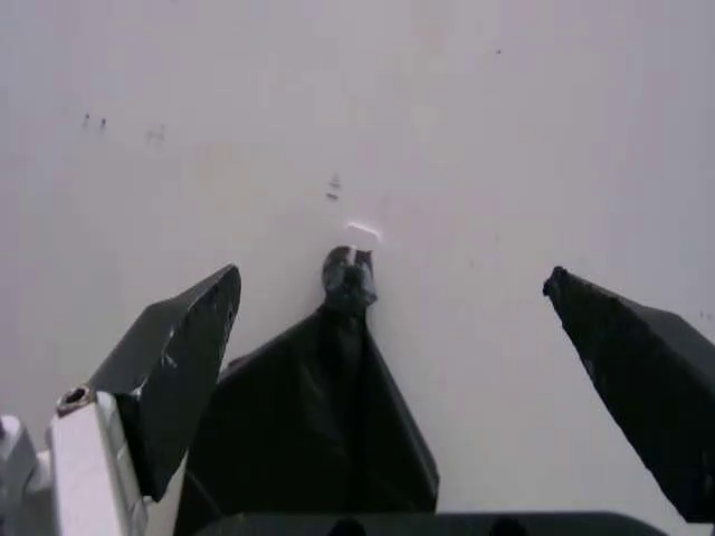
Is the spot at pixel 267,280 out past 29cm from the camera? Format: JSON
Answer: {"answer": true}
